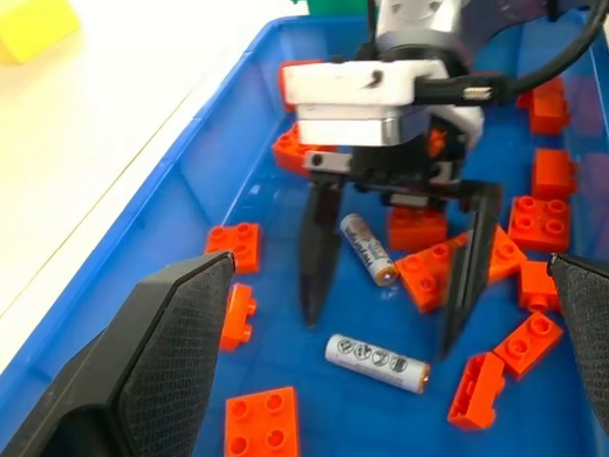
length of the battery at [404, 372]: 4.6 centimetres
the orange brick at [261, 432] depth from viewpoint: 18.5 centimetres
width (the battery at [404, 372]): 1.3 centimetres
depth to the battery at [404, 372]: 19.2 centimetres
